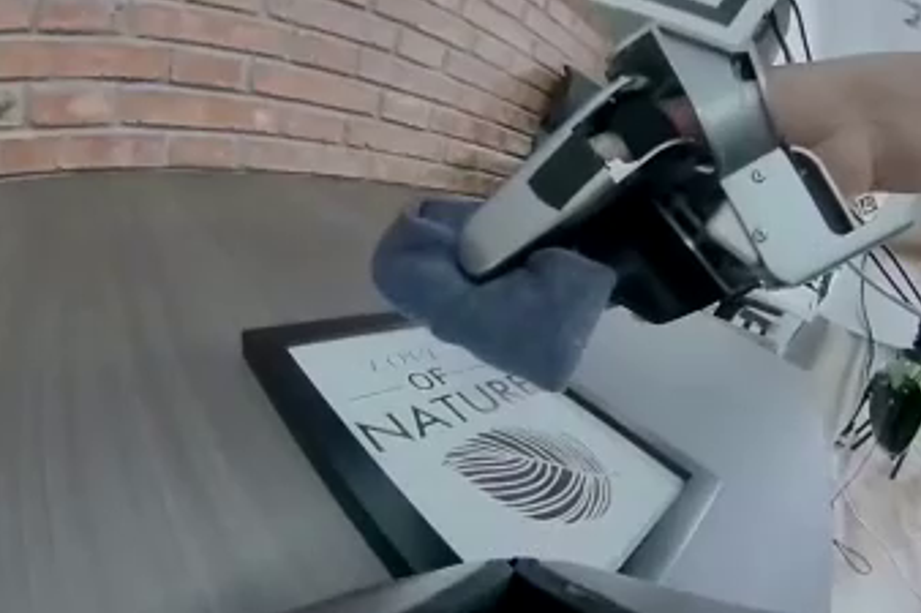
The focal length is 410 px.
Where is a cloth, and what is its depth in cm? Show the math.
Pixel: (491, 292)
Endpoints: (382, 238), (590, 335)
Apparent size = sqrt((590 - 382)^2 + (335 - 238)^2) = 230 px
Real size ≈ 10.4 cm
Depth = focal length * real size / apparent size = 410 * 10.4 / 230 = 18.5 cm
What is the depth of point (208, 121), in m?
0.466
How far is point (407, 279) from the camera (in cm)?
18.3
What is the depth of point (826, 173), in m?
0.127
